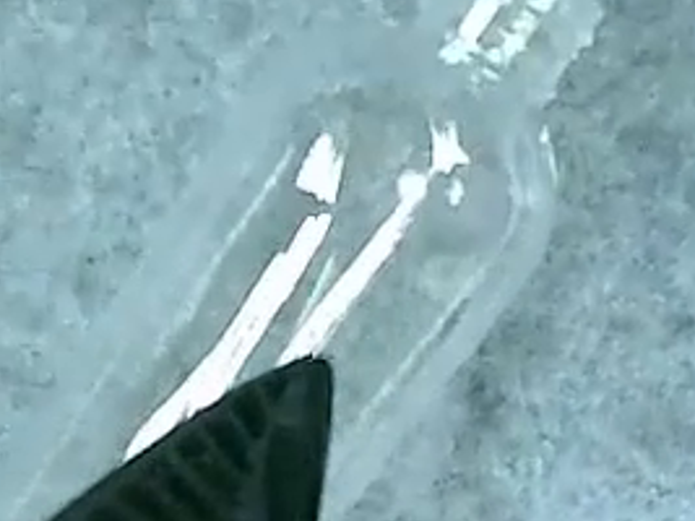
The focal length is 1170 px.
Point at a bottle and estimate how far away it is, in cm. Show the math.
Pixel: (363, 222)
Opposite edges: (188, 184), (458, 367)
Span in the image = √((458 − 188)² + (367 − 184)²) = 326 px
Real span ≈ 4.8 cm
Distance = focal length × real span / span in the image = 1170 × 4.8 / 326 = 17.2 cm
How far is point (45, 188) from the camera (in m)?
0.17
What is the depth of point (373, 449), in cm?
18.0
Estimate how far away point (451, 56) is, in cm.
15.9
